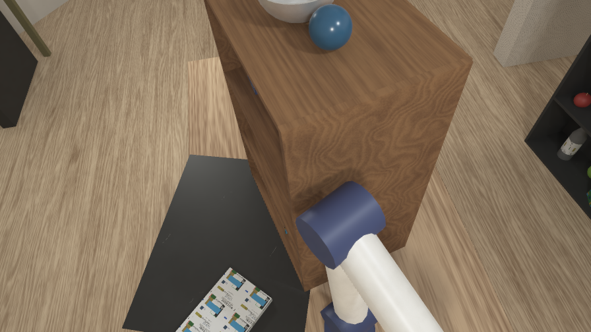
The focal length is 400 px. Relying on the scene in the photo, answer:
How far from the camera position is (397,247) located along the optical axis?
38.23 inches

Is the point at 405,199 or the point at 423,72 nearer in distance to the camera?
the point at 423,72

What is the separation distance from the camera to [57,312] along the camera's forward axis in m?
1.56

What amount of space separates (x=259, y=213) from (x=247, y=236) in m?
0.07

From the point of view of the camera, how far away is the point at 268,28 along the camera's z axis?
1.956 ft

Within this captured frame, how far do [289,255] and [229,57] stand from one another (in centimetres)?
49.2

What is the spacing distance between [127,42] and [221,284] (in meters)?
2.17

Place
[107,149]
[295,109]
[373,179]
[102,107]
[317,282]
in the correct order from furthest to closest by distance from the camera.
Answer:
1. [102,107]
2. [107,149]
3. [317,282]
4. [373,179]
5. [295,109]

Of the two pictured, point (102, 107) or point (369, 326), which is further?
point (102, 107)

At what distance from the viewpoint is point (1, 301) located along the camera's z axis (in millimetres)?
1607

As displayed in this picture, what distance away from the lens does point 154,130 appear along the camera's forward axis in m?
2.11

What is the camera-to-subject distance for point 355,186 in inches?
20.94

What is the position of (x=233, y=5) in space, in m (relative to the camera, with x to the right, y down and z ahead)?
(-0.100, -0.259, 0.639)

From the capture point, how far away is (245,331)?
88.1 centimetres

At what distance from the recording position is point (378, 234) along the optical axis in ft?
2.81

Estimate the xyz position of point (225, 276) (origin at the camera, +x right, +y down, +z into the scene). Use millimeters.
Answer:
(-170, 268, 960)

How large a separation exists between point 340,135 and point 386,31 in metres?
0.17

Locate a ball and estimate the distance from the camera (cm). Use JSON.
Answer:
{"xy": [330, 27], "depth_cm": 51.0}
